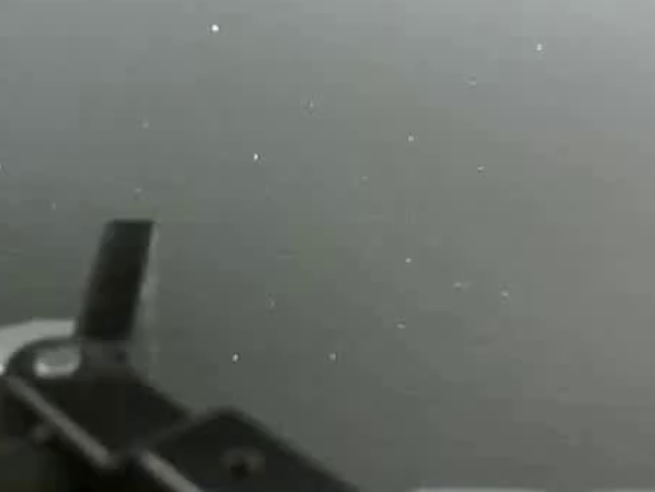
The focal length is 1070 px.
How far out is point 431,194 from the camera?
0.50 meters

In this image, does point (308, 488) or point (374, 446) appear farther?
point (374, 446)

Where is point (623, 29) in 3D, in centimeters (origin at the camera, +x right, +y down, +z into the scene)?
(13.3, -9.8, 48.7)

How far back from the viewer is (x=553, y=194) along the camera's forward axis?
1.659 ft

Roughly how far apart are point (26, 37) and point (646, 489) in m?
0.37

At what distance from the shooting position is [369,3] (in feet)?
1.52

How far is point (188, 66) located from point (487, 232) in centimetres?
15.9

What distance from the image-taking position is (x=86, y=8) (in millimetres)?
444

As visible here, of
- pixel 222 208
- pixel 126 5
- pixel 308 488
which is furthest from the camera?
pixel 222 208

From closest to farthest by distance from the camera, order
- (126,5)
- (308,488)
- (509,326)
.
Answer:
(308,488)
(126,5)
(509,326)

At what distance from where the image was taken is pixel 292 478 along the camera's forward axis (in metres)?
0.09

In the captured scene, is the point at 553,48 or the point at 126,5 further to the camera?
the point at 553,48

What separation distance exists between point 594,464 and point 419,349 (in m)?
0.11

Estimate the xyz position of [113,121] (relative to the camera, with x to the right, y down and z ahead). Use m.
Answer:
(-0.094, -0.054, 0.460)

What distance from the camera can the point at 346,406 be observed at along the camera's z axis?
20.44 inches

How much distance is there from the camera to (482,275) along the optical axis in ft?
1.68

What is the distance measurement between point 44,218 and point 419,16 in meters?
0.19

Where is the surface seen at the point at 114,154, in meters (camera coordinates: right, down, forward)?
(-0.094, -0.041, 0.465)

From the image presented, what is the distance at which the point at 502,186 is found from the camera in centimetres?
50.0

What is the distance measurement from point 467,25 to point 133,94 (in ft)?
0.49

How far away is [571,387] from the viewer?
0.54 m

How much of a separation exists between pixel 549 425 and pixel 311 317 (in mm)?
132

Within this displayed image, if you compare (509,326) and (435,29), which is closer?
(435,29)
